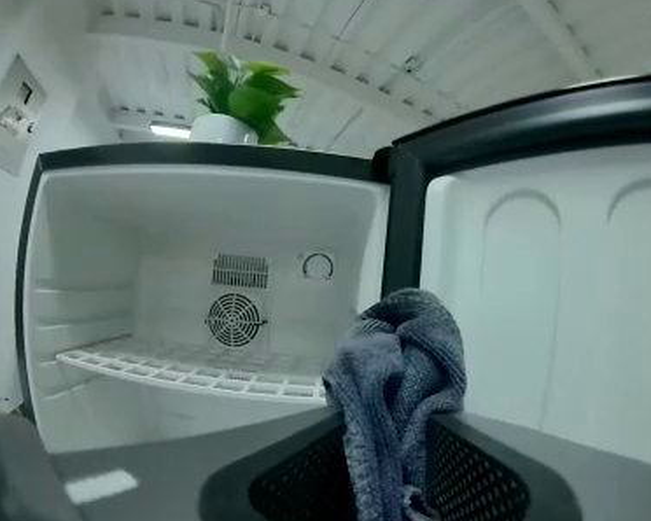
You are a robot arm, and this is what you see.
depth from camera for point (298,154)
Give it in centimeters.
21.7
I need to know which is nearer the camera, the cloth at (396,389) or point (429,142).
cloth at (396,389)
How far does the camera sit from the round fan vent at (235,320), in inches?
16.0
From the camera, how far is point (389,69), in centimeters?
194.5
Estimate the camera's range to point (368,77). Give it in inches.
83.3
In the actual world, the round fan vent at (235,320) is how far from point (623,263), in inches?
17.2
